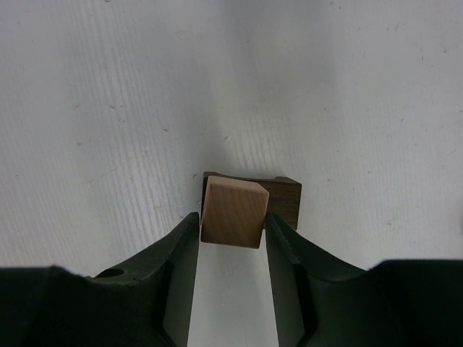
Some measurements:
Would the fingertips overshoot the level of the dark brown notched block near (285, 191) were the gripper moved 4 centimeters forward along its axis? yes
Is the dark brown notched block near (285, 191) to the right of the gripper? yes
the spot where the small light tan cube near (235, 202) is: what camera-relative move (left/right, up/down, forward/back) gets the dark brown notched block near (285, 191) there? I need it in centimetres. left by 3.0 centimeters / down by 0.4 centimeters / back by 3.7 centimeters
